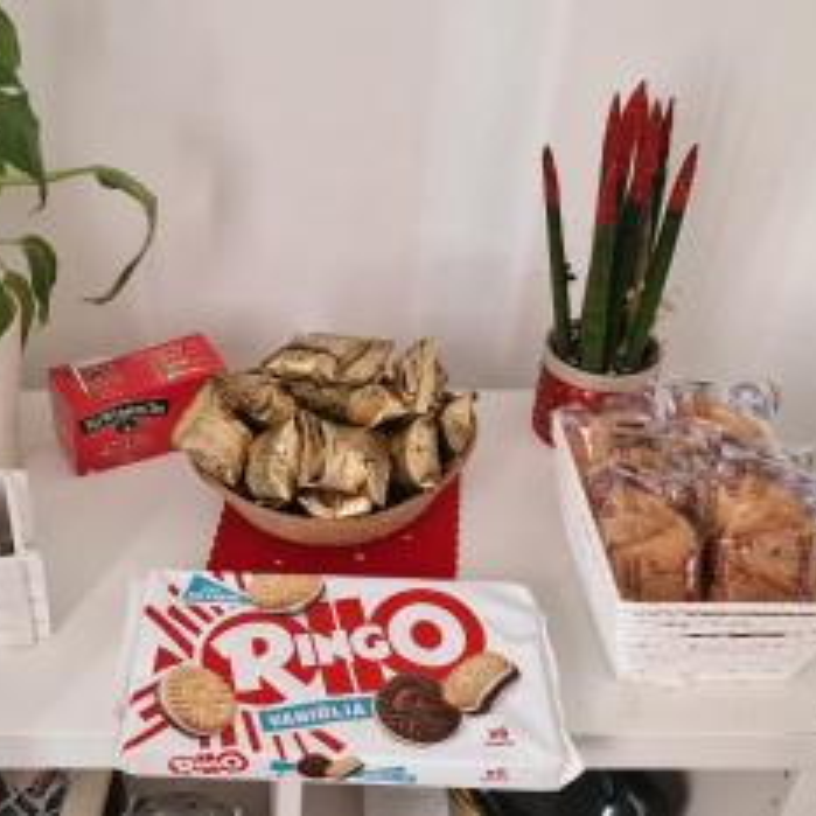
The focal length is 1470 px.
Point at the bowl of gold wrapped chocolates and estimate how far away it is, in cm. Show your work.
Pixel: (330, 439)
Opposite edges: (180, 450), (474, 425)
Size in pixels = √((474 − 180)² + (450 − 425)²) = 295 px
Real size ≈ 21.6 cm
Distance = focal length × real size / size in pixels = 1470 × 21.6 / 295 = 107.6 cm
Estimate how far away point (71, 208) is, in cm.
124.5
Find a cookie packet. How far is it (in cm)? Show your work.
Pixel: (341, 681)
Opposite edges: (127, 667), (555, 695)
Size in pixels = √((555 − 127)² + (695 − 667)²) = 429 px
Real size ≈ 28.1 cm
Distance = focal length × real size / size in pixels = 1470 × 28.1 / 429 = 96.3 cm
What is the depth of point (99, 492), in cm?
115.7
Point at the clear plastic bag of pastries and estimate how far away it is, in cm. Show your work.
Pixel: (768, 530)
Opposite edges: (751, 600), (786, 464)
Size in pixels = √((786 − 751)² + (600 − 464)²) = 140 px
Real size ≈ 9.5 cm
Distance = focal length × real size / size in pixels = 1470 × 9.5 / 140 = 99.8 cm
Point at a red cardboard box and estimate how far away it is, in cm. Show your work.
Pixel: (127, 400)
Opposite edges: (61, 443), (215, 351)
Size in pixels = √((215 − 61)² + (443 − 351)²) = 179 px
Real size ≈ 14.1 cm
Distance = focal length × real size / size in pixels = 1470 × 14.1 / 179 = 115.8 cm
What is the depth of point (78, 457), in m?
1.16
